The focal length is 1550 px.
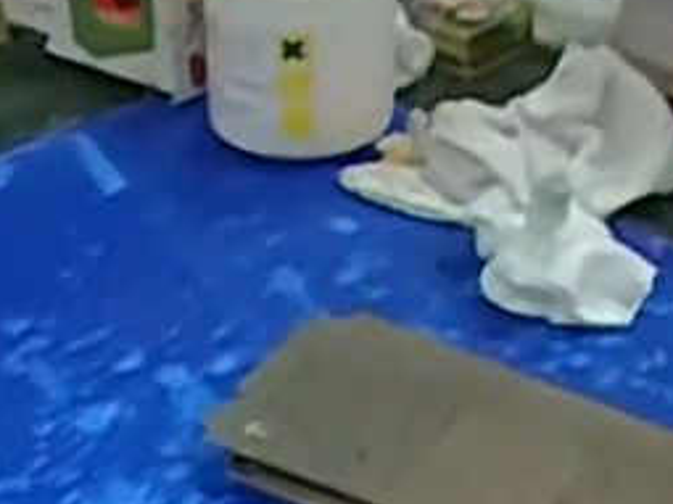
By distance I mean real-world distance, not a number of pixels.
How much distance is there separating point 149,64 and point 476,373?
0.933 ft

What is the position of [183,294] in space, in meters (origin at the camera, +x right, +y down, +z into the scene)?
(-0.065, 0.018, 0.658)

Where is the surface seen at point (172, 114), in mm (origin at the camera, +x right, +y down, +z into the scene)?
(-84, -71, 795)

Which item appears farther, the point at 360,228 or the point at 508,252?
the point at 360,228

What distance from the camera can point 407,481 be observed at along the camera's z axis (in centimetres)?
55.1

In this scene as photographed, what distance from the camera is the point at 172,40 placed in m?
0.790

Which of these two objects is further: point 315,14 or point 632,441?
point 315,14

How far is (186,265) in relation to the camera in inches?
26.70

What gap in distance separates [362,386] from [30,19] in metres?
0.358

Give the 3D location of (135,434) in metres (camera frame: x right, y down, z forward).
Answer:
(-0.077, 0.070, 0.594)

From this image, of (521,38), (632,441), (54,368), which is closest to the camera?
(632,441)

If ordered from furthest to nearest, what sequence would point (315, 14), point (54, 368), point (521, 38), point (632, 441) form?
point (521, 38) > point (315, 14) > point (54, 368) > point (632, 441)

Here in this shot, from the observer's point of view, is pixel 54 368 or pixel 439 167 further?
pixel 439 167

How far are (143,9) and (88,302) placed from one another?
20.6 cm

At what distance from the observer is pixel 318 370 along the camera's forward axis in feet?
1.902

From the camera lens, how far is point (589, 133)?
72.5 centimetres

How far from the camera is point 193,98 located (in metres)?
0.788

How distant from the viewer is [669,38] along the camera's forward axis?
78.7cm

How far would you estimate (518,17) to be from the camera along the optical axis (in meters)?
0.817

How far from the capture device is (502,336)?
64.6cm

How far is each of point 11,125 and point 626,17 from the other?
0.321 m

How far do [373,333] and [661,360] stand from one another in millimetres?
120
